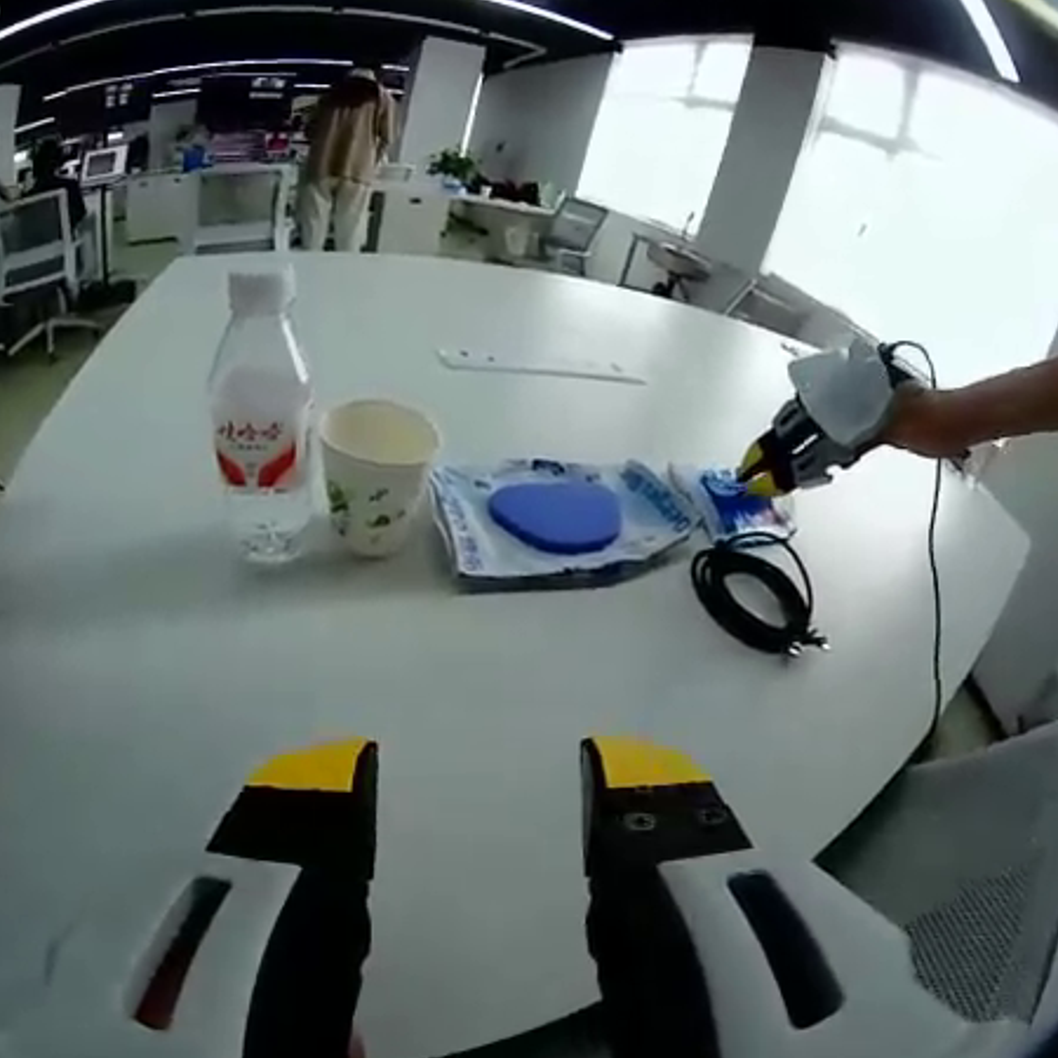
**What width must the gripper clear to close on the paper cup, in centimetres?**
5.6 centimetres.

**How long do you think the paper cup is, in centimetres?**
9.8 centimetres.

